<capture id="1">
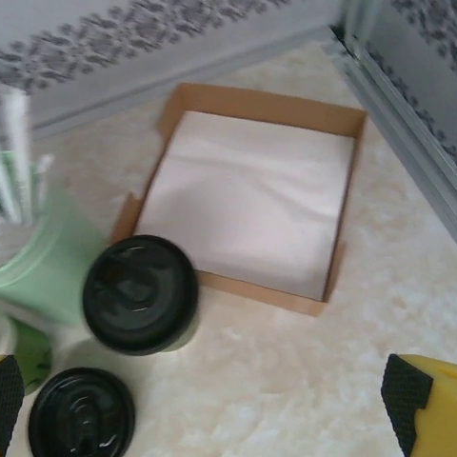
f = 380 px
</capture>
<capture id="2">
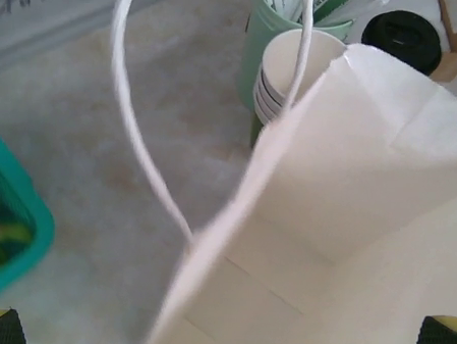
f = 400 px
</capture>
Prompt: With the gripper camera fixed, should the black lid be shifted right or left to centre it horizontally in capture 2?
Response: Left

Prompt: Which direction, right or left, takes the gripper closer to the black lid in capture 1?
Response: Left

